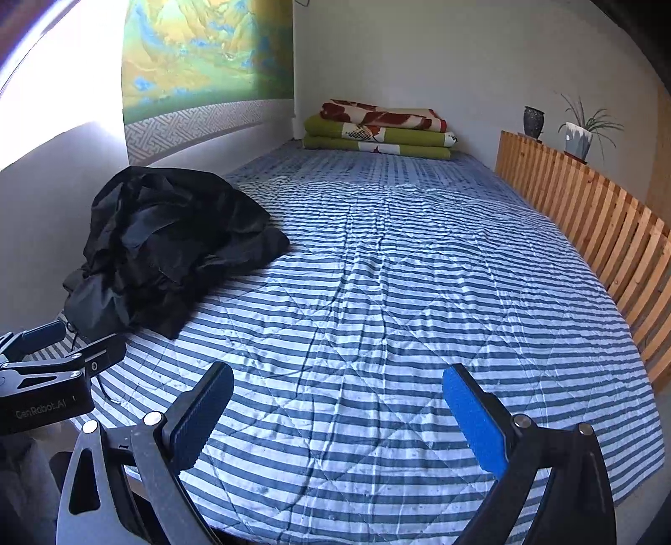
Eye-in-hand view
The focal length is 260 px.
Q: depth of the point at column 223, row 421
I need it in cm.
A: 25.1cm
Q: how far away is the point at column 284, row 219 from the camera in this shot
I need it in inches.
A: 24.3in
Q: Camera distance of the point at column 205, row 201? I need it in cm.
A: 48.2cm
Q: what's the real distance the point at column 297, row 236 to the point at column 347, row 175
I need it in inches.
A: 20.2in
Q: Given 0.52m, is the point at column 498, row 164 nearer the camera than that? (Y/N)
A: N
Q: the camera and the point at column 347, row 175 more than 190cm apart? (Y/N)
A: N
